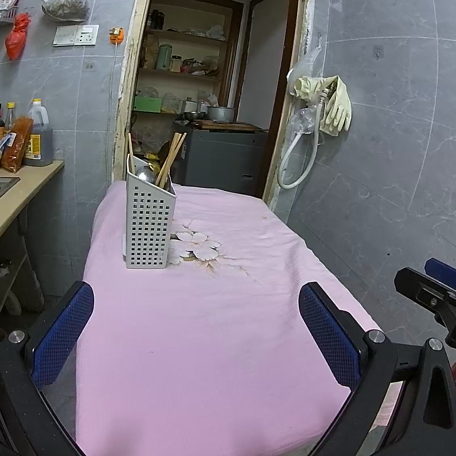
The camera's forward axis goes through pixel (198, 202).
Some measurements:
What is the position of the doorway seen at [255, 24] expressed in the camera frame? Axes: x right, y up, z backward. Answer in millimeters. (482, 1543, -1551)
